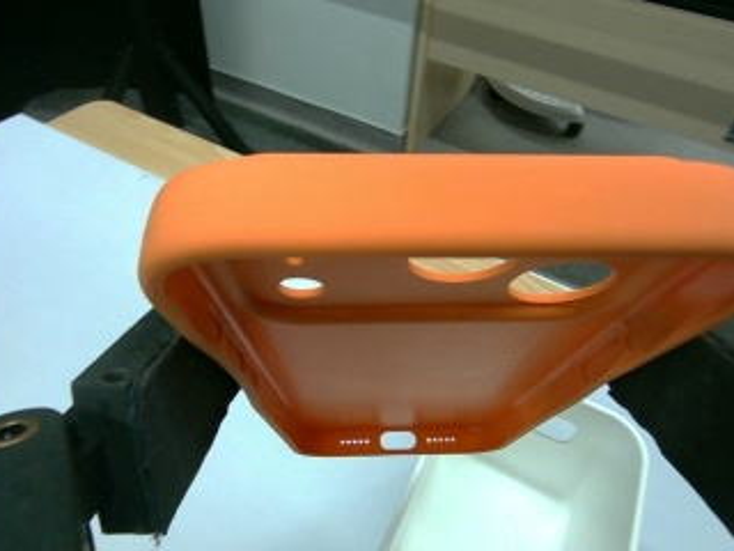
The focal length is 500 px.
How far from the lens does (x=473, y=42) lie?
1.287 metres

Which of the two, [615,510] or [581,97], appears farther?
[581,97]

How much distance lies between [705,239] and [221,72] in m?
1.928

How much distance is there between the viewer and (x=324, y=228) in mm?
48

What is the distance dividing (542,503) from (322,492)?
0.441 feet

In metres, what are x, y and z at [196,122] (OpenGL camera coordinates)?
(-0.583, 0.523, -1.717)

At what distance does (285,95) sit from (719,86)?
1.226m

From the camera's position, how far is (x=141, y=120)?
1.970ft

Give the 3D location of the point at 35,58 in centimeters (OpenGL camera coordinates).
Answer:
(-73.7, 48.3, -112.0)

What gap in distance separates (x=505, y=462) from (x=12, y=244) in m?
0.434

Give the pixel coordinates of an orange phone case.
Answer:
(464, 304)

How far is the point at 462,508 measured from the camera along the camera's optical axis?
29.9cm

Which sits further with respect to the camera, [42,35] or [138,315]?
[42,35]

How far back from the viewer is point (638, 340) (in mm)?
76

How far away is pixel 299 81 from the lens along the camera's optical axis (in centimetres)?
161.4

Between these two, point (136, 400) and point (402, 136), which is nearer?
point (136, 400)

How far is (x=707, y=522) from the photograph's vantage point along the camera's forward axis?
29.7 cm

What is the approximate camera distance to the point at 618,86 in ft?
3.850
